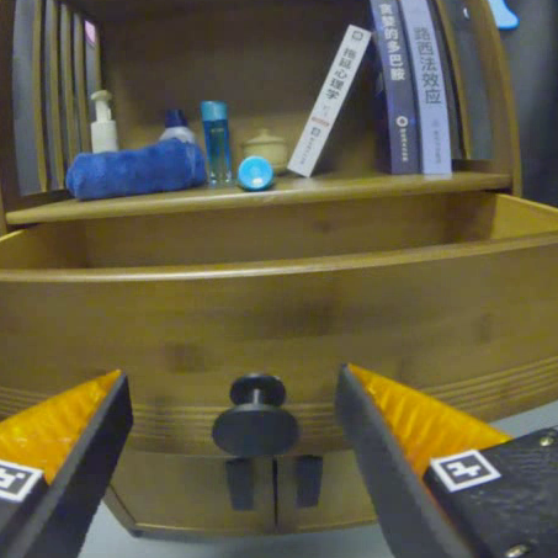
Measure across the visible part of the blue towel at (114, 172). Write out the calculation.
True span ≈ 17.4 cm
Edge pixels: (65, 180), (204, 160)
Span in the image = √((204 - 65)² + (180 - 160)²) = 140 px
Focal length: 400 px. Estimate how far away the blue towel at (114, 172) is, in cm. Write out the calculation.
Distance = focal length × true span / span in the image = 400 × 17.4 / 140 = 49.7 cm
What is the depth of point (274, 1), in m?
0.64
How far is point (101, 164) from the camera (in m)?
0.46
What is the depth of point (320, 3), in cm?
65.1
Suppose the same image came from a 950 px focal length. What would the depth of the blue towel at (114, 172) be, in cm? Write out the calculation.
Distance = focal length × true span / span in the image = 950 × 17.4 / 140 = 118.1 cm
